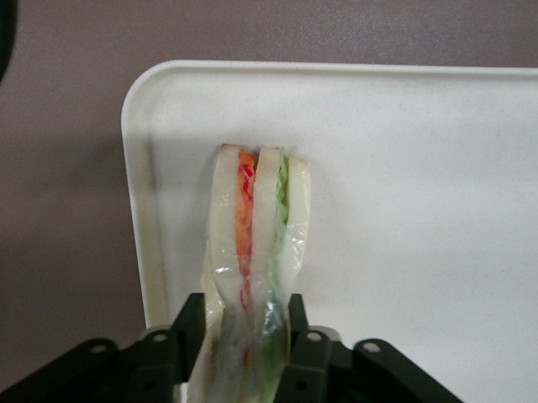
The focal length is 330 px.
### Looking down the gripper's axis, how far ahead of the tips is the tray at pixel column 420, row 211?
1.6 in

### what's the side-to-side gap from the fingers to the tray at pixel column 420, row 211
4.1 in to the right

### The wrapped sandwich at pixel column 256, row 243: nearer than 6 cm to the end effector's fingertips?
yes

